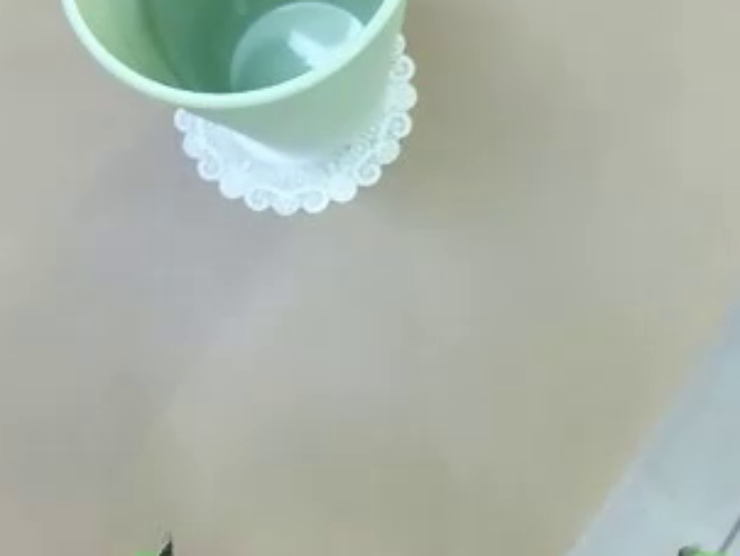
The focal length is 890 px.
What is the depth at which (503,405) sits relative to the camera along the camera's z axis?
0.351 meters

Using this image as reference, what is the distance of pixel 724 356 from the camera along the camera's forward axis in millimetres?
1202

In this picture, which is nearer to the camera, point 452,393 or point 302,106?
point 302,106

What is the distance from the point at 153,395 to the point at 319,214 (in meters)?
0.101

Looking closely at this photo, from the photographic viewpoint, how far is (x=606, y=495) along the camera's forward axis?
34.9 centimetres

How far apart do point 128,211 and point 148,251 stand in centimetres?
1.8

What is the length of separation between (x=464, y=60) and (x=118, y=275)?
16.6 cm

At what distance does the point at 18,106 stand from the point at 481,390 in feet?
0.756

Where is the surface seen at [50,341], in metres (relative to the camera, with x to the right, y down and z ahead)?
(-0.135, 0.026, 0.359)

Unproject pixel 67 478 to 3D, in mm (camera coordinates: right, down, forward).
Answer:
(-130, 84, 359)

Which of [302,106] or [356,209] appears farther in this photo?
[356,209]

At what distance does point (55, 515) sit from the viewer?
0.359m

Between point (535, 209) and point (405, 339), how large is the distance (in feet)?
0.241

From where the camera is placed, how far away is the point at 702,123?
1.143 feet

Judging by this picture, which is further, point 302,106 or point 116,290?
point 116,290

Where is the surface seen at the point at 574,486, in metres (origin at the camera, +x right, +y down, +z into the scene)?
(0.083, 0.085, 0.349)

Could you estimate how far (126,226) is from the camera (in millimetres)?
358

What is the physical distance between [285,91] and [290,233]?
0.164 meters

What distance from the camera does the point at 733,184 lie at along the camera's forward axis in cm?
34.8

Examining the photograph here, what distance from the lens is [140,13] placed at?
251mm

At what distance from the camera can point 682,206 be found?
1.143ft
